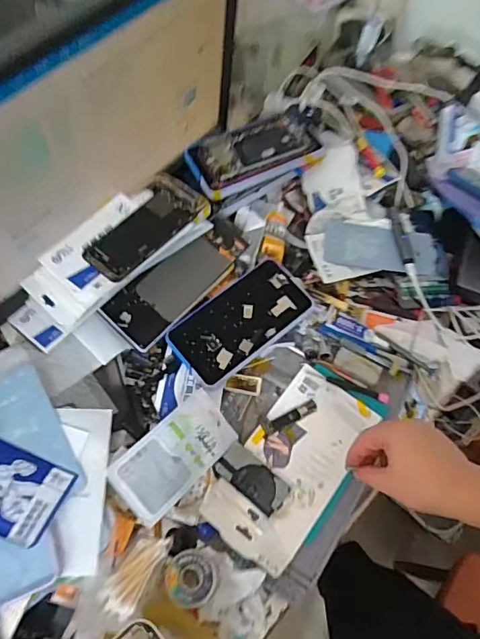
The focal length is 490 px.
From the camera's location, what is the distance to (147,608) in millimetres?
503

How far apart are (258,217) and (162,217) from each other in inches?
6.67

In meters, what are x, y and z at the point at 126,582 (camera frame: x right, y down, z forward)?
(-0.116, 0.270, 0.498)

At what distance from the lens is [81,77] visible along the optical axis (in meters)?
0.470

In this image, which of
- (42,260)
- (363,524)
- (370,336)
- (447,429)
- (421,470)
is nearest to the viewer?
(421,470)

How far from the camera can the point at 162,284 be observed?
2.140 ft

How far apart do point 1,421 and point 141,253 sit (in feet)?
0.802

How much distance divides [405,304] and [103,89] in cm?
46.7

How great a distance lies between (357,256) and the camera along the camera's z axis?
2.243ft

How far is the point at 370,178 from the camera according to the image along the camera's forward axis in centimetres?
73.8

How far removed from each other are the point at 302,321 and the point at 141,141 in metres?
0.313

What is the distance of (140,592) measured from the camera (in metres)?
0.494

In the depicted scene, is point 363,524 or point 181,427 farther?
point 363,524

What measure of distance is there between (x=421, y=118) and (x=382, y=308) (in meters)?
0.356

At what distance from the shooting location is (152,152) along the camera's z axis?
25.27 inches

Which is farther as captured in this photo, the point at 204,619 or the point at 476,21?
the point at 476,21

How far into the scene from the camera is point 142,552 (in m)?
0.522

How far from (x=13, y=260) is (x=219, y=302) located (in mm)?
256

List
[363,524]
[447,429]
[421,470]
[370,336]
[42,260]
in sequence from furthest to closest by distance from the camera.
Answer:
1. [363,524]
2. [447,429]
3. [370,336]
4. [42,260]
5. [421,470]

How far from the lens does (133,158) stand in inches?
24.49

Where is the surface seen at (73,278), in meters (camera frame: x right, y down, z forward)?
(-0.197, -0.048, 0.574)

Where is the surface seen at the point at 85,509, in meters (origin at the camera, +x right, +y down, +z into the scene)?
(-0.163, 0.202, 0.513)

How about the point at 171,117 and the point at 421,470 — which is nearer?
the point at 421,470
